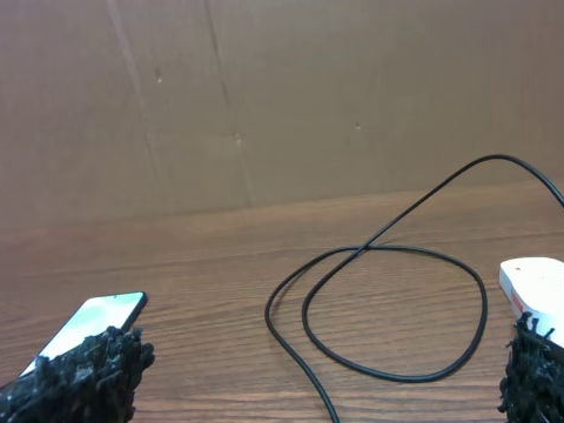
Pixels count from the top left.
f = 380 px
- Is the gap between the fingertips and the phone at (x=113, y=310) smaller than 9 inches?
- no
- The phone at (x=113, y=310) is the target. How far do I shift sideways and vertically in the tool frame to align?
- 9.5 inches to the left, then 8.1 inches down
